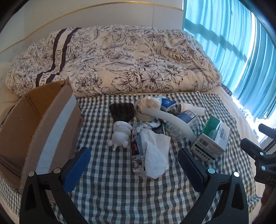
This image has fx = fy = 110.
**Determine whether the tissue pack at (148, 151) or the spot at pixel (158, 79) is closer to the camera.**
the tissue pack at (148, 151)

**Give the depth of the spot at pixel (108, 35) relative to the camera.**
about 52 cm

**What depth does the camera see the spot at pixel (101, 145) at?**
about 27 cm

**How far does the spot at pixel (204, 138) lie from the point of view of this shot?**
about 20 cm

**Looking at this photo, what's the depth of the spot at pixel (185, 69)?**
about 39 cm

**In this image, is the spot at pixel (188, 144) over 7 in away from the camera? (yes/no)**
yes

